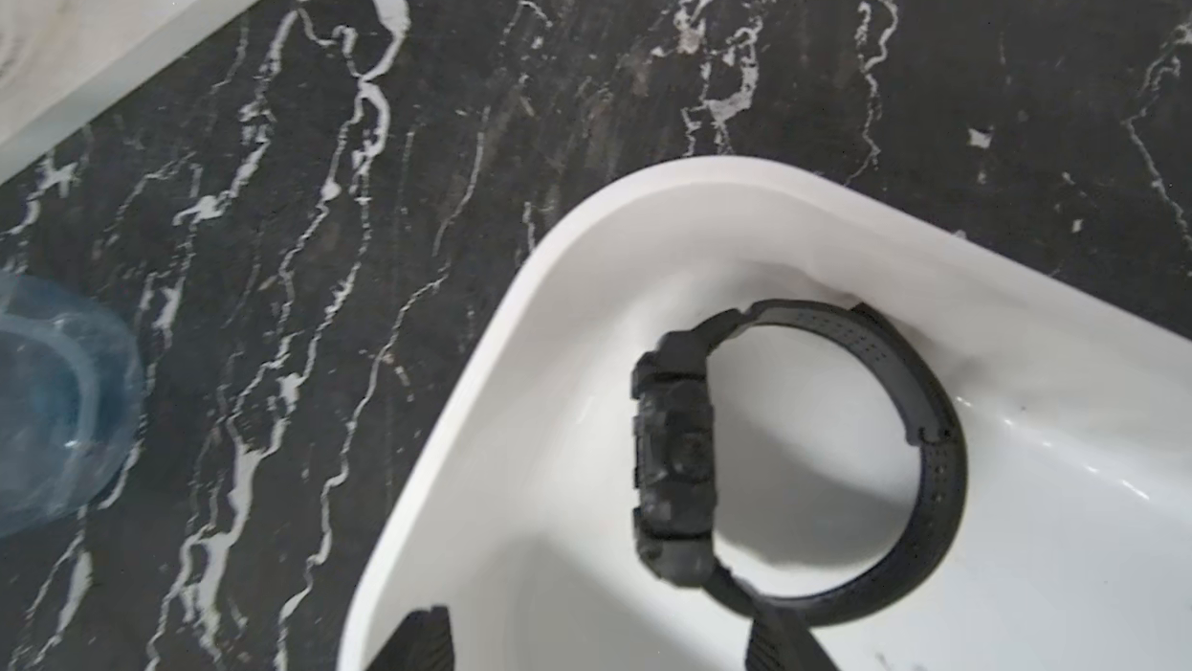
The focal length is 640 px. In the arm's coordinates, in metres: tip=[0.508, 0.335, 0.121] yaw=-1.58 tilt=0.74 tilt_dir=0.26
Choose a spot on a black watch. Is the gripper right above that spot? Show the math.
Black watch: at (676, 496)
Spot straight below the gripper: (660, 577)
Error right in the image ≈ 0.004 m
Error up in the image ≈ 0.016 m
Image right, in the arm's axes = (cos(yaw), sin(yaw)) = (cos(-1.58), sin(-1.58)) = (-0.009, -1.000)
Image up, in the arm's axes = (-sin(yaw), cos(yaw)) = (1.000, -0.009)
Move = error right × image right + error up × image up = 0.004 × (-0.009, -1.000) + 0.016 × (1.000, -0.009) = (0.016, -0.004) m
Target = tip + move = (0.508, 0.335) + (0.016, -0.004) = (0.524, 0.331) m
Distance to move = √(0.016² + (-0.004)²) = 0.016 m
Lined up (within 0.02 m)? 0.016 < 0.02, so yes
